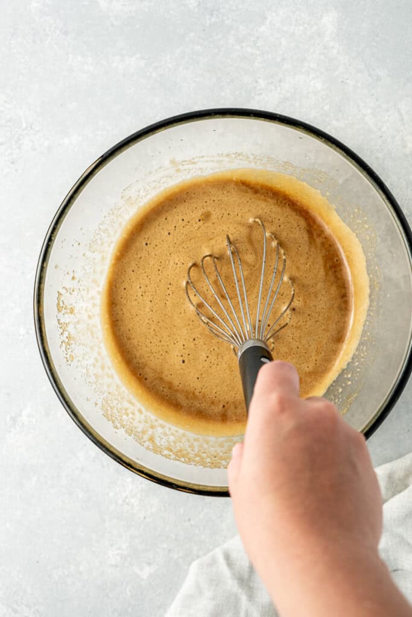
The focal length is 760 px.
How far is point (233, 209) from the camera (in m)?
0.534
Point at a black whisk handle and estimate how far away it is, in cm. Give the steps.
Position in the image: (251, 365)
Opposite edges: (247, 410), (257, 339)
Size in the image = sqrt((257 - 247)**2 + (410 - 339)**2) = 72 px
Physical size ~ 3.9 cm
Depth = focal length * physical size / size in the image = 760 * 3.9 / 72 = 41.2 cm
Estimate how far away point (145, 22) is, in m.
0.520
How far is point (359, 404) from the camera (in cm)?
52.4
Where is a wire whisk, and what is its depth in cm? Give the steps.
Position in the image: (244, 318)
Opposite edges: (248, 405), (253, 219)
Size in the image = sqrt((253 - 248)**2 + (405 - 219)**2) = 186 px
Physical size ~ 12.9 cm
Depth = focal length * physical size / size in the image = 760 * 12.9 / 186 = 52.7 cm
